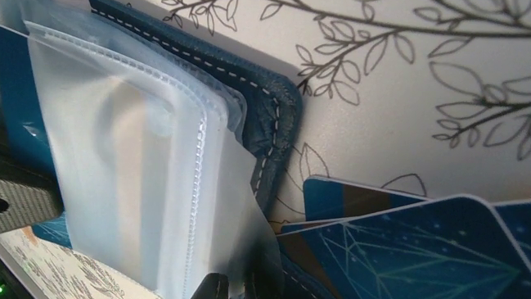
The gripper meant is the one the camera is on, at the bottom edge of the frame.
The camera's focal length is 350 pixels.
wrist frame vert delta from the gripper axis to the navy stitched cover near (272, 106): 5.4 centimetres up
estimated depth of the navy stitched cover near (272, 106): 6.5 centimetres
the navy stitched cover near (272, 106) offset left or right of the jaws: 0.5 centimetres to the right
